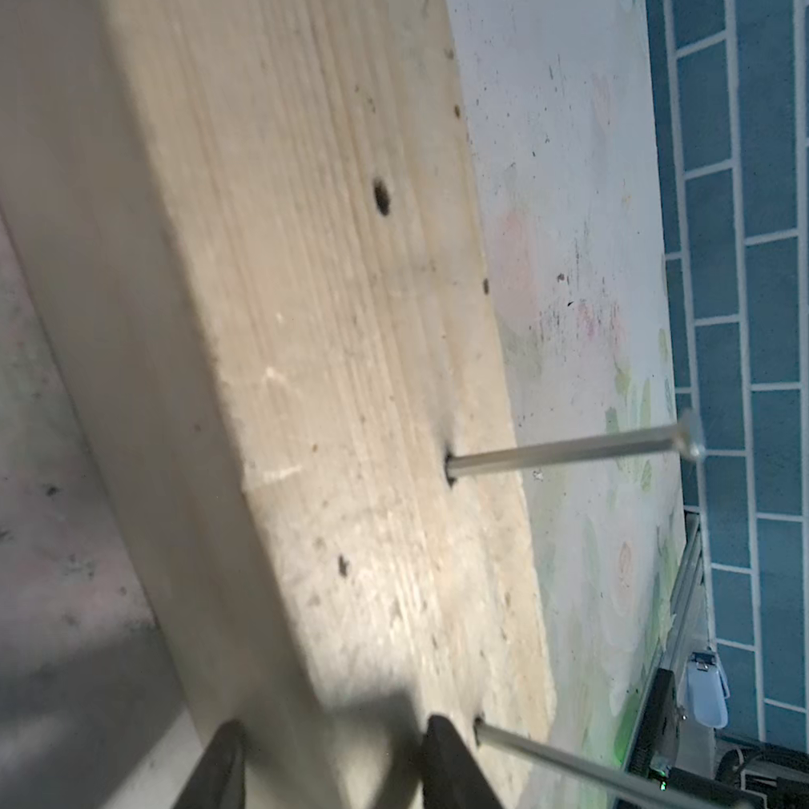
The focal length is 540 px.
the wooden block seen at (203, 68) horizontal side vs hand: left
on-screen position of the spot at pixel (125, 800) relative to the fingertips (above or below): below
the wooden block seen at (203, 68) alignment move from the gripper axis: left 1.6 cm, then up 9.4 cm
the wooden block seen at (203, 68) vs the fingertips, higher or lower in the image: higher
